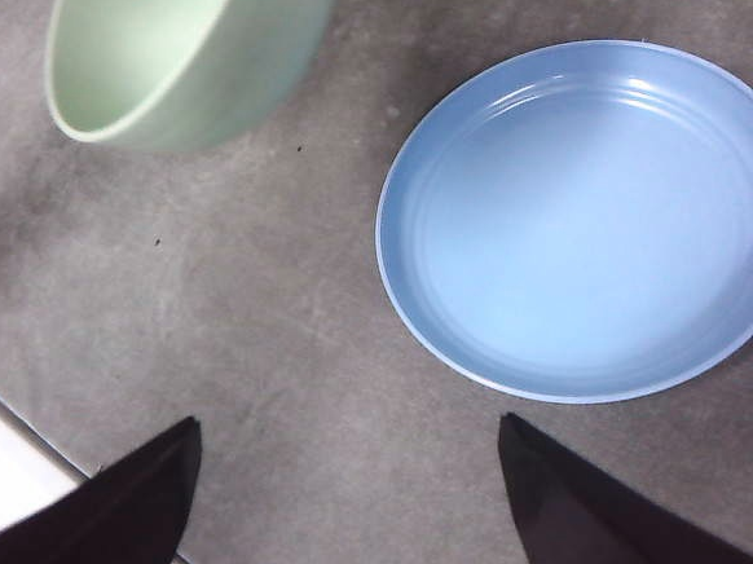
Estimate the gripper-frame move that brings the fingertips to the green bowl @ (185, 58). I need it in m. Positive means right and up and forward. -0.054, 0.075, 0.103
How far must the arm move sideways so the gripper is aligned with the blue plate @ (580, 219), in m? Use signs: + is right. 0.123
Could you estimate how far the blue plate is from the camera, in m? 0.312
